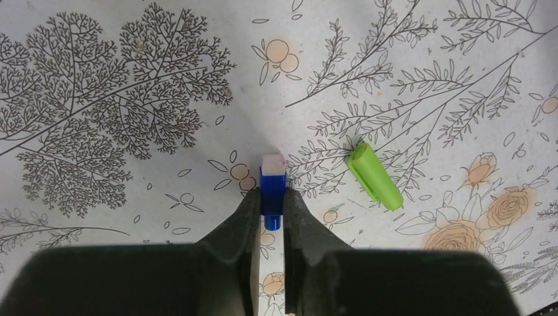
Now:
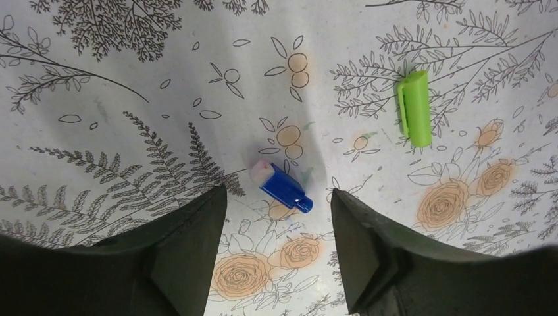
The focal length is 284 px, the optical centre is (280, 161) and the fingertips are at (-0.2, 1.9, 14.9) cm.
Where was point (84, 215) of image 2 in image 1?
out of view
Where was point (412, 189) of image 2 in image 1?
[406, 241]
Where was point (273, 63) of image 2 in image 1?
[218, 179]
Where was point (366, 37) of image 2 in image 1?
[297, 131]
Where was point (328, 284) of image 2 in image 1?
out of view
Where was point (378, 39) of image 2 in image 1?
[310, 128]
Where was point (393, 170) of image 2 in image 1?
[377, 230]
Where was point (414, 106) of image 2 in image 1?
[370, 177]
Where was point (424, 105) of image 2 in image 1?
[380, 173]
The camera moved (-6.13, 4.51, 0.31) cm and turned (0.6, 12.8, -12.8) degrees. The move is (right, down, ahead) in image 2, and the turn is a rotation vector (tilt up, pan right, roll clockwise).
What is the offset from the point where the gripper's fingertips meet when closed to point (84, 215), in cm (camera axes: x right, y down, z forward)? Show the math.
Same point in image 1: out of view, so can't triangulate
Depth by eye ≈ 14.2 cm
Right of the camera = (x - centre x) × depth / focal length = (84 - 280) × 14.2 / 284 = -9.8 cm
Down from the camera = (y - centre y) × depth / focal length = (215 - 161) × 14.2 / 284 = 2.7 cm
Offset = (right, down, depth) - fingertips = (-9.8, 2.7, 14.2) - (-0.2, 1.9, 14.9) = (-9.6, 0.8, -0.7) cm
Is that point where the fingertips would close? no
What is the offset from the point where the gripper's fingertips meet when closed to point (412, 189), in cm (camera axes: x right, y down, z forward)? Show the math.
Same point in image 1: (406, 241)
Lens distortion: small
Corrected for the turn = (406, 241) rotated by (-0.6, -12.8, 12.8) degrees = (317, 257)
Parallax in x = 317 - 412 = -95 px
Pixels from centre = 317 - 280 = 37 px
Depth = (focal length × move right - pixels from centre × move ahead) / parallax = (284 × (-6.13) - 37 × 0.31) / (-95) = (-1740.92 - 11.47) / (-95) = -1752.39 / (-95) = 18.4 cm
Right of the camera = (x - centre x) × depth / focal length = (412 - 280) × 18.4 / 284 = 8.6 cm
Down from the camera = (y - centre y) × depth / focal length = (189 - 161) × 18.4 / 284 = 1.8 cm
Offset = (right, down, depth) - fingertips = (8.6, 1.8, 18.4) - (-0.2, 1.9, 14.9) = (8.8, -0.1, 3.5) cm
Is that point where the fingertips would close? no
